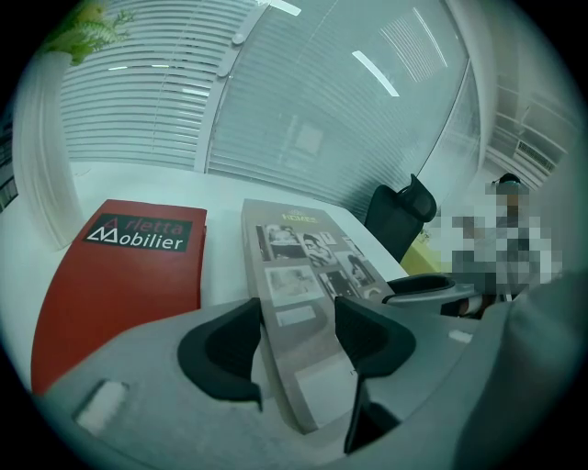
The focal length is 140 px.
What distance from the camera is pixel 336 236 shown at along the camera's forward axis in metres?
0.171

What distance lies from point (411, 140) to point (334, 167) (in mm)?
482

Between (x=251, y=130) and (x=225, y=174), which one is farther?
(x=225, y=174)

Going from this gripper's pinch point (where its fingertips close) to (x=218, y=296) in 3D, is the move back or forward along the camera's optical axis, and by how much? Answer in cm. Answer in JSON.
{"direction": "forward", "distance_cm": 3.7}

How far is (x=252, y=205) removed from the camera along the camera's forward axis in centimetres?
16.4

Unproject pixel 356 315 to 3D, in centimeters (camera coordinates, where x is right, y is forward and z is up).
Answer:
(3.3, 6.5, -4.5)

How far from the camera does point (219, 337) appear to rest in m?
0.047

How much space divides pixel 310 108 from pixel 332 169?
0.783 feet

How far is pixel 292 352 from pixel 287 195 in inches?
17.92

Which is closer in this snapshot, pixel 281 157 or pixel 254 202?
pixel 254 202

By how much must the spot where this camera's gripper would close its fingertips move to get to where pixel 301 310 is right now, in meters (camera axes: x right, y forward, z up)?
(-0.003, -0.010, -0.008)

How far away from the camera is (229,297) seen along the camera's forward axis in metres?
0.152

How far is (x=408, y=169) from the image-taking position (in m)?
0.634

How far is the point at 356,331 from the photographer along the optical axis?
62 millimetres

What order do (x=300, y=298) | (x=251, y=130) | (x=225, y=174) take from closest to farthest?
(x=300, y=298) → (x=251, y=130) → (x=225, y=174)

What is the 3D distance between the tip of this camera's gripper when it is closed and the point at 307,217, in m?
0.105

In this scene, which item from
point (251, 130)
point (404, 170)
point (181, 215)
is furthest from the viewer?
point (404, 170)

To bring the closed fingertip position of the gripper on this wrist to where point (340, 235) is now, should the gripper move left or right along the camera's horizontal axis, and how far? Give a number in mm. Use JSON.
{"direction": "right", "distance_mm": 52}

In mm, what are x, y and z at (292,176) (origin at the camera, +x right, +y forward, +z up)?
(-8, 485, 206)

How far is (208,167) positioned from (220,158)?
0.048 metres

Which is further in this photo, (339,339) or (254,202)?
(254,202)

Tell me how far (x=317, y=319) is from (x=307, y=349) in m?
0.024

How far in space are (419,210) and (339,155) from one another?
565mm

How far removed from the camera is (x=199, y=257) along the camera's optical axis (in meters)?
0.131

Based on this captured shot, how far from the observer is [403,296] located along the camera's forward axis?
0.374 feet

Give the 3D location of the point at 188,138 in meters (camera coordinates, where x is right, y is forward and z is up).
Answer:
(-0.294, 0.283, 0.263)

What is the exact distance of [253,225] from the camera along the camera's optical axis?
142mm
